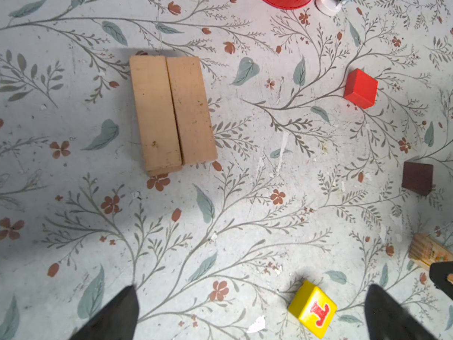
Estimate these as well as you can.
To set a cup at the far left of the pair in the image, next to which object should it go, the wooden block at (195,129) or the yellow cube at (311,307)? The wooden block.
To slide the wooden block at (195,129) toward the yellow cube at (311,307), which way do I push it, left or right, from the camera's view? Right.
